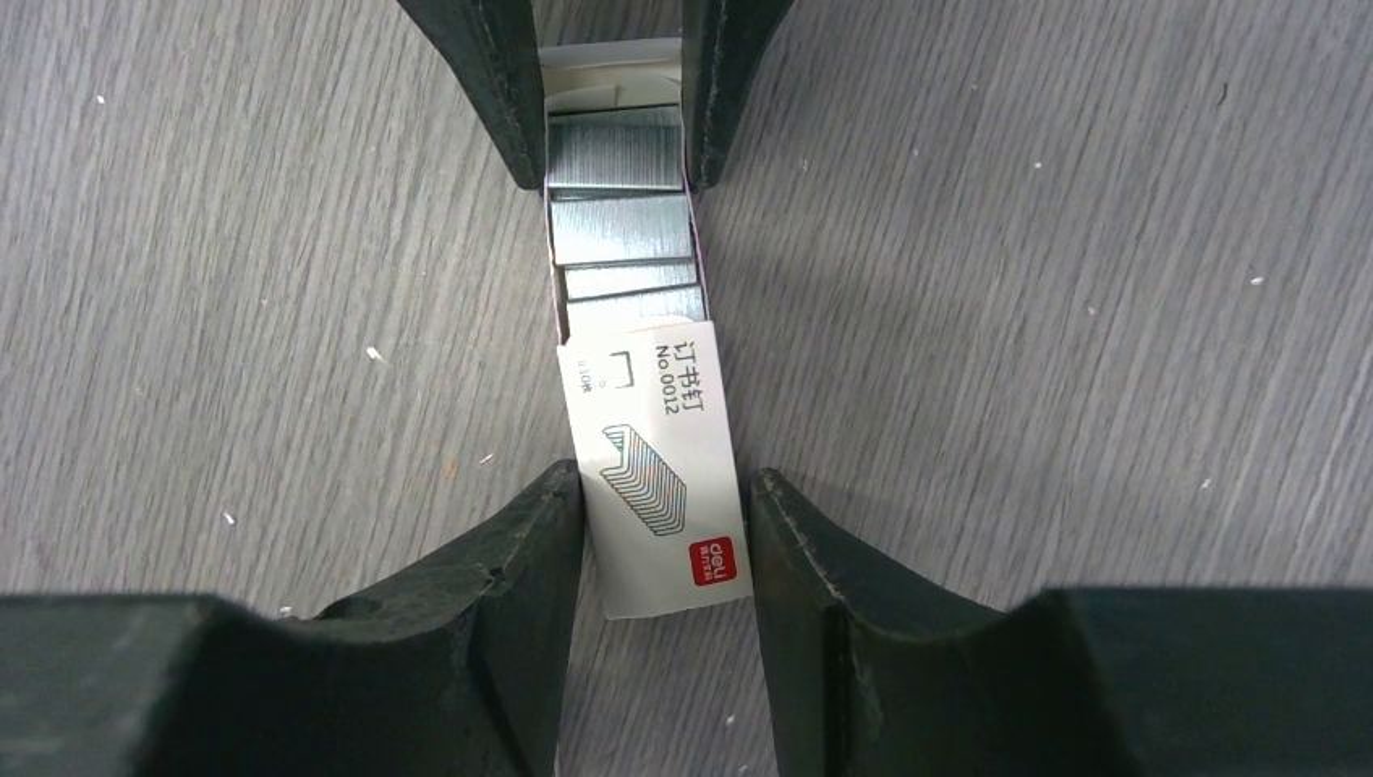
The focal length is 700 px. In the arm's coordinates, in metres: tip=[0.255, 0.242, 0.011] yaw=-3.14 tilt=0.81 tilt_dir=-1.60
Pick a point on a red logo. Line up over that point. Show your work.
Red logo: pixel (713, 551)
Where the gripper would land: (663, 481)
Offset right in the picture ≈ 0.009 m
Offset up in the picture ≈ -0.010 m
Picture right, in the arm's axes = (cos(yaw), sin(yaw)) = (cos(-3.14), sin(-3.14)) = (-1.000, -0.002)
Picture up, in the arm's axes = (-sin(yaw), cos(yaw)) = (0.002, -1.000)
Move = offset right · picture right + offset up · picture up = 0.009 · (-1.000, -0.002) + (-0.010) · (0.002, -1.000) = (-0.009, 0.010) m
Target = tip + move = (0.255, 0.242) + (-0.009, 0.010) = (0.246, 0.252) m
Distance to move = √((-0.009)² + 0.010²) = 0.013 m
Lined up before moving (within 0.02 m)? 0.013 < 0.02, so yes
